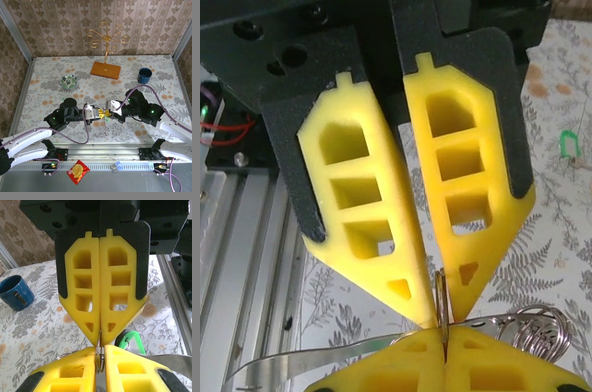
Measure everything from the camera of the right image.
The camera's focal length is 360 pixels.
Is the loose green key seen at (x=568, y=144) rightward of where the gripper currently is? yes
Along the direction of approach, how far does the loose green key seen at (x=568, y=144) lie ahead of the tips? 363 millimetres
